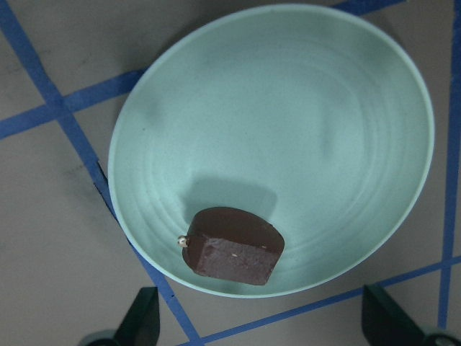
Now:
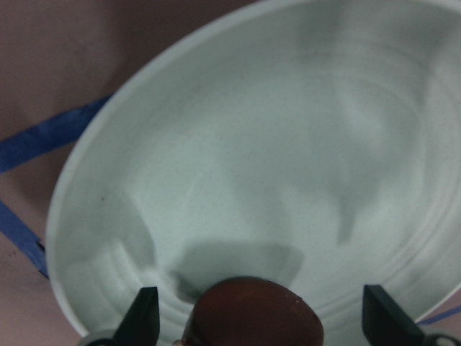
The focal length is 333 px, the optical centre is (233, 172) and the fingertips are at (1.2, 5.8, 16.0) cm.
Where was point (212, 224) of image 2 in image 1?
[212, 161]
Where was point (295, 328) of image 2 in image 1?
[264, 236]
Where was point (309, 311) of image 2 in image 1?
[275, 231]
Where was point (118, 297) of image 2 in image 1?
[144, 207]
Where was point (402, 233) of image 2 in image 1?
[351, 188]
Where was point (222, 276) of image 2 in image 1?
[216, 205]
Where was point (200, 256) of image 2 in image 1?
[202, 186]
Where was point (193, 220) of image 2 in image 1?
[199, 156]
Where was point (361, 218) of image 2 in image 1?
[318, 171]
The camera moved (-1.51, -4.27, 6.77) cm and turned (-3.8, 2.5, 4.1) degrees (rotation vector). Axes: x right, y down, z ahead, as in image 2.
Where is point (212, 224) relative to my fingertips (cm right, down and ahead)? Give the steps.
Same point in image 1: (212, 161)
Lens distortion: small
Corrected for the turn = (212, 161) rotated by (3.8, -2.5, -4.1) degrees = (196, 141)
Shift in y = 141 - 224 = -83 px
Pixels from centre = 141 - 172 = -31 px
Depth = (focal length · move down - pixels from centre · move ahead) / shift = (333 · (-4.27) - (-31) · 6.77) / (-83) = (-1421.91 - (-209.87)) / (-83) = -1212.04 / (-83) = 14.6 cm
Right of the camera = (x - centre x) · depth / focal length = (212 - 233) · 14.6 / 333 = -0.9 cm
Down from the camera = (y - centre y) · depth / focal length = (224 - 172) · 14.6 / 333 = 2.3 cm
Offset = (right, down, depth) - fingertips = (-0.9, 2.3, 14.6) - (1.2, 5.8, 16.0) = (-2.1, -3.5, -1.4) cm
Is that point where the fingertips would close? no
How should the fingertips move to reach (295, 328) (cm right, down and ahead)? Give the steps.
Same point in image 1: (264, 236)
Lens distortion: small
Corrected for the turn = (264, 236) rotated by (3.8, -2.5, -4.1) degrees = (253, 211)
Shift in y = 211 - 328 = -117 px
Pixels from centre = 211 - 172 = 39 px
Depth = (focal length · move down - pixels from centre · move ahead) / shift = (333 · (-4.27) - 39 · 6.77) / (-117) = (-1421.91 - 264.03) / (-117) = -1685.94 / (-117) = 14.4 cm
Right of the camera = (x - centre x) · depth / focal length = (295 - 233) · 14.4 / 333 = 2.7 cm
Down from the camera = (y - centre y) · depth / focal length = (328 - 172) · 14.4 / 333 = 6.7 cm
Offset = (right, down, depth) - fingertips = (2.7, 6.7, 14.4) - (1.2, 5.8, 16.0) = (1.5, 0.9, -1.6) cm
Is that point where the fingertips would close? yes
